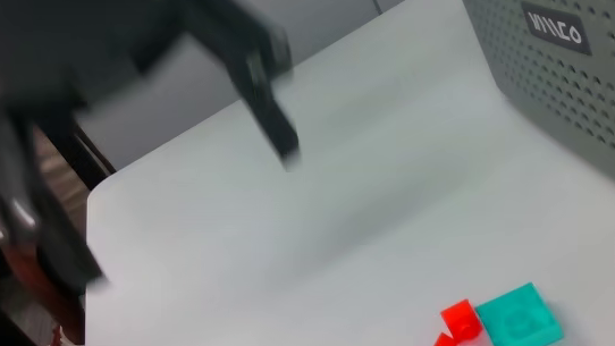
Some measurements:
To blur out the teal block @ (519, 321) for privacy, which half of the image should I blur, right or left?
right
Should a centred tool travel towards or away from the left side of the frame to grab the teal block @ (519, 321)?
away from
If you cut the picture in two and binned the half without the red block @ (461, 318), which half, right or left, did you bin?
left
